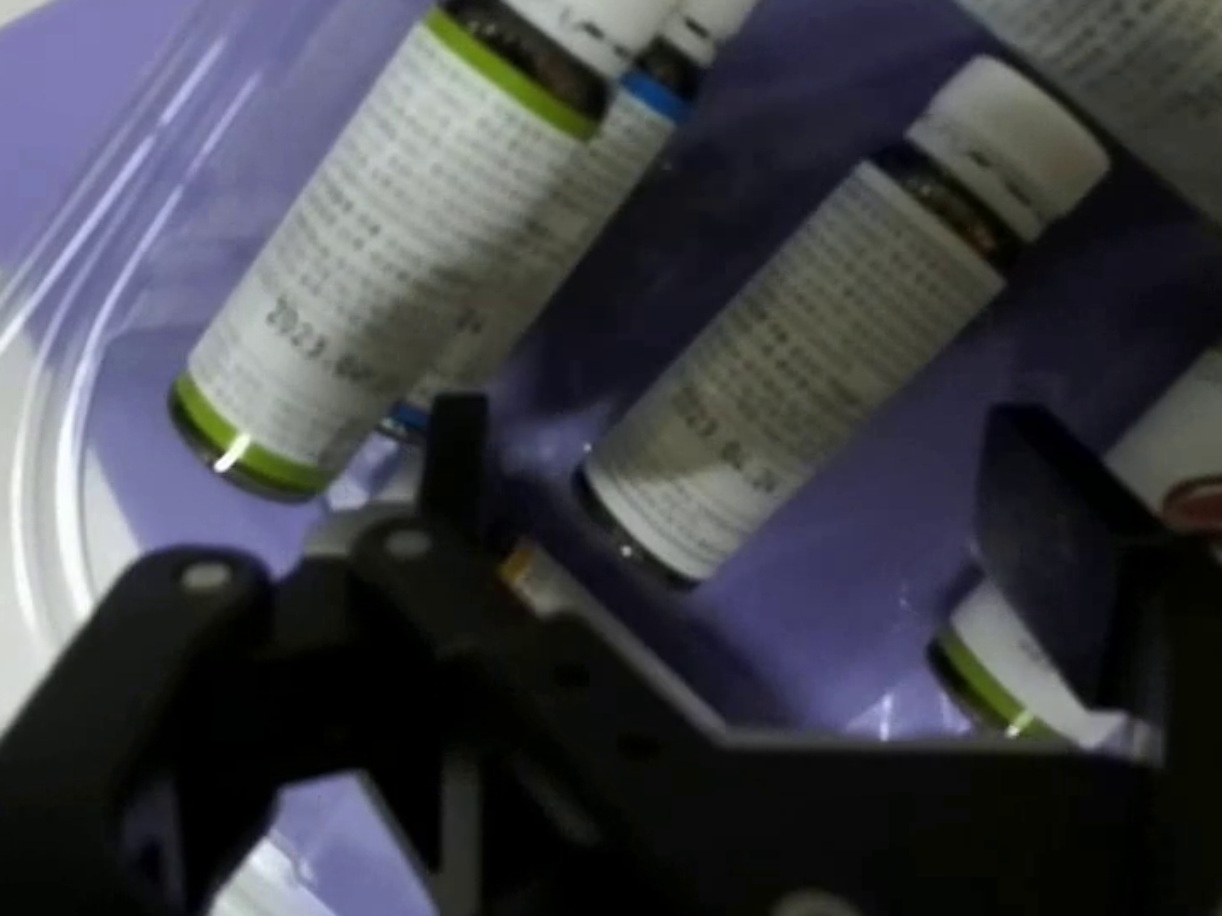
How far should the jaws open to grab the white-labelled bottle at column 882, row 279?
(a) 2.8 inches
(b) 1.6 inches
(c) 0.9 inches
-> (c)
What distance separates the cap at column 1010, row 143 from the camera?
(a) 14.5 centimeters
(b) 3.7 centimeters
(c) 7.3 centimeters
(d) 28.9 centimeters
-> (a)
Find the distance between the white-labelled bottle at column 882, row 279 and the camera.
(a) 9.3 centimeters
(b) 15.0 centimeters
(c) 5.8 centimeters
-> (b)
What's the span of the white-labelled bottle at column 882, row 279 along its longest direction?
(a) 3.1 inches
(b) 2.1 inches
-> (a)
